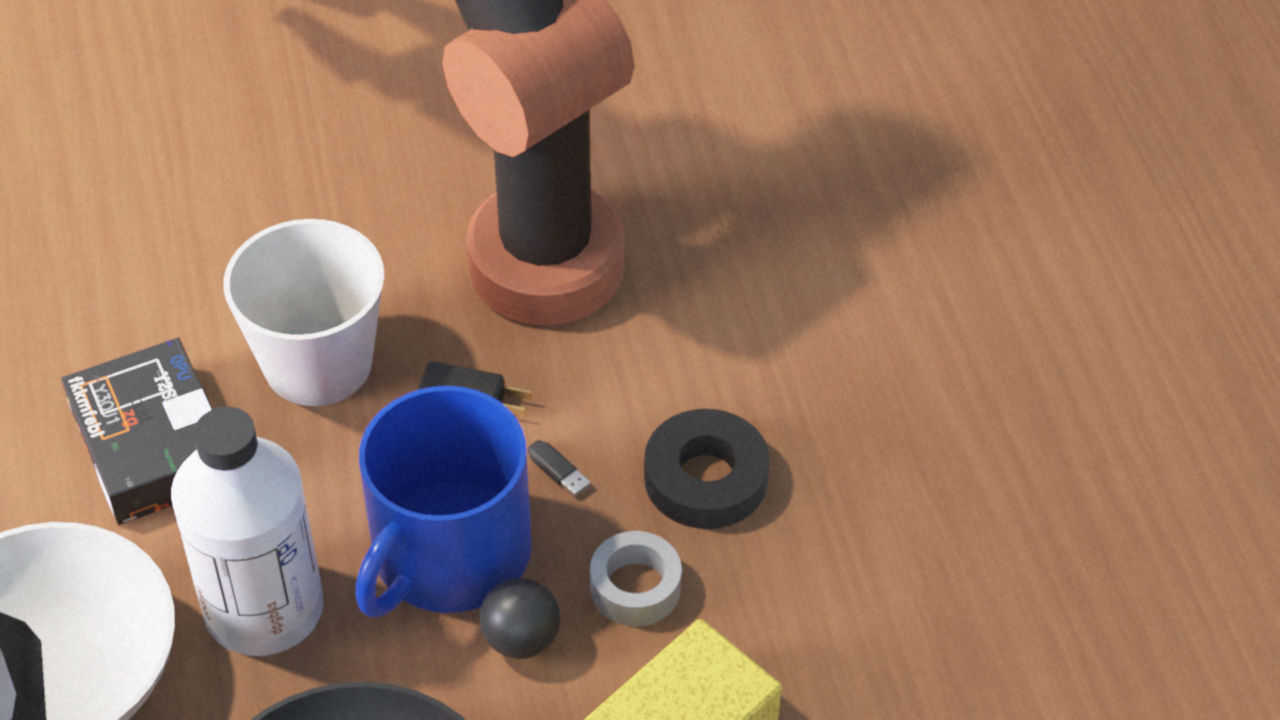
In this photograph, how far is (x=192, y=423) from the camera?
1.264 meters

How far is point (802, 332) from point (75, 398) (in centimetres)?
42.5

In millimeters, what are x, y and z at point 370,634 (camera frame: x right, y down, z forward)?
(-145, 148, 1212)

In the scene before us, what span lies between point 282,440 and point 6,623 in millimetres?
327

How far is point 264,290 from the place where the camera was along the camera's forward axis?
1.310m

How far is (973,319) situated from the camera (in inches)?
53.31

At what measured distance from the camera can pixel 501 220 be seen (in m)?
1.326

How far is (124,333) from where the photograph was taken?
1343 millimetres

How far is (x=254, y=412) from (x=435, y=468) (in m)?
0.123

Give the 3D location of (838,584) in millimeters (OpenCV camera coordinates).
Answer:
(109, 123, 1234)

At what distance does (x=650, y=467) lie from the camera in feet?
4.132

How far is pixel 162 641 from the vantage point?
3.852ft

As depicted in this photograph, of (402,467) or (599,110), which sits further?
(599,110)

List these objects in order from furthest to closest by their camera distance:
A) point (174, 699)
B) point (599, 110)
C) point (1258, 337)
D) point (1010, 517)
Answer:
point (599, 110), point (1258, 337), point (1010, 517), point (174, 699)

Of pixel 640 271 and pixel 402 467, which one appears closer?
pixel 402 467

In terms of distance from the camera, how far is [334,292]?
132.7cm

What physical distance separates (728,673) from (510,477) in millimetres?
176
